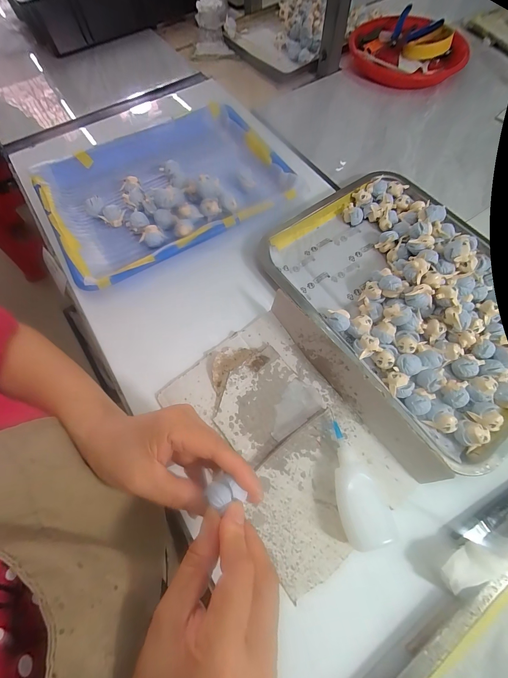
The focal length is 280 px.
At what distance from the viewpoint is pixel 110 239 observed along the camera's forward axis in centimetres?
40.0

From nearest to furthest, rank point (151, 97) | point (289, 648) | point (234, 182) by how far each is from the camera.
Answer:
point (289, 648) → point (234, 182) → point (151, 97)

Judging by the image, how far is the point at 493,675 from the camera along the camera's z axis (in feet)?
0.74

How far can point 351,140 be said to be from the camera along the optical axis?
1.549 ft

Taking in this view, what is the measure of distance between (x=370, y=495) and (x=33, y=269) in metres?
1.59

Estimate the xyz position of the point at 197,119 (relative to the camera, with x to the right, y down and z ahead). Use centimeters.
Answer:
(-9.0, -35.3, 44.8)

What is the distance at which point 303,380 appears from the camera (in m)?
0.32

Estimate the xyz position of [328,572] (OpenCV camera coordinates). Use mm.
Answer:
(66, 206, 254)

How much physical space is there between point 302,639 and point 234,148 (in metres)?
0.60

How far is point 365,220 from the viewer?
40.5 cm

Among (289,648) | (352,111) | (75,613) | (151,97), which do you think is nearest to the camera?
(75,613)

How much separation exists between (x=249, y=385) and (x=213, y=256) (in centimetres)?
18.5

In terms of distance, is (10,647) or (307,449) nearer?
(10,647)

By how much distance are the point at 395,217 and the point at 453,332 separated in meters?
0.19

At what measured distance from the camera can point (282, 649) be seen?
253mm

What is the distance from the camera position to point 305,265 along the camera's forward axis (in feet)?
1.24

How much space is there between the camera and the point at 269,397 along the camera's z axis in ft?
1.02

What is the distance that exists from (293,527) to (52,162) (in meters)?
0.57

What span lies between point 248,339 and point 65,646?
0.26 metres

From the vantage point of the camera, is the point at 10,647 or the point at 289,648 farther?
the point at 289,648

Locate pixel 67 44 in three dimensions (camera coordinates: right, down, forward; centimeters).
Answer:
(-47.1, -74.6, 70.0)

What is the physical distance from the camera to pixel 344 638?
0.25m
